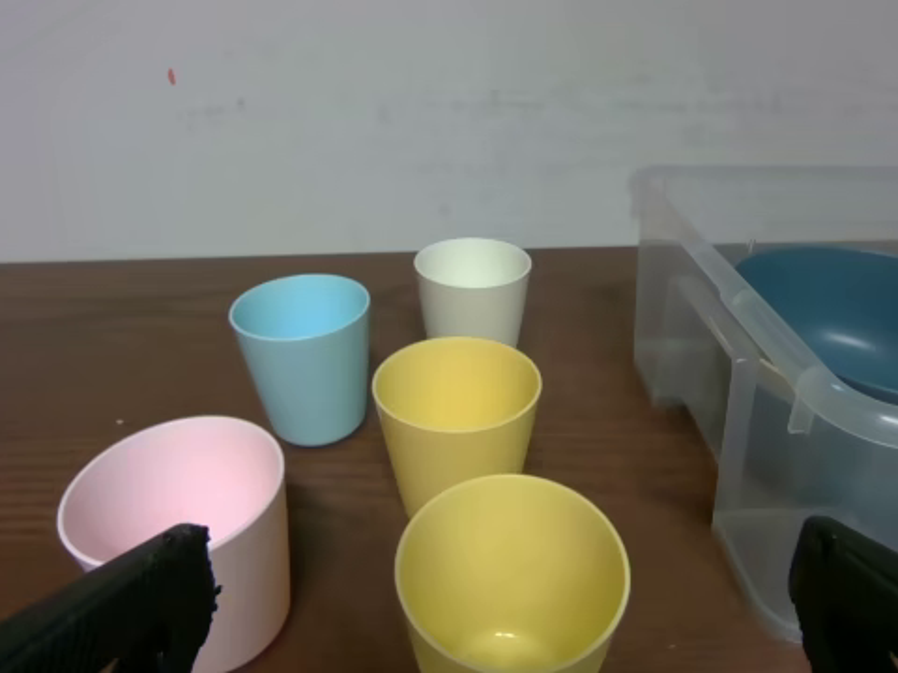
Which direction, left or right, would a camera pan that heads away from the pink cup at <193, 470>?
Answer: Right.
Were the light blue cup at <302, 316> moved across to the gripper's other side, would it appear left of the gripper in the image?
Answer: No.
Swiping on a touchscreen showing this image from the yellow cup at <513, 576> straight over to the light blue cup at <302, 316>, would the swipe go left or right?
Answer: Left.
With view-space z negative in front of the camera, would the yellow cup at <513, 576> or the light blue cup at <302, 316> have a z of smaller magnitude? Answer the yellow cup at <513, 576> or the light blue cup at <302, 316>.
Answer: The yellow cup.
Which side, right or left, should the arm veer to deliberately nudge the pink cup at <193, 470>?
Answer: Left.
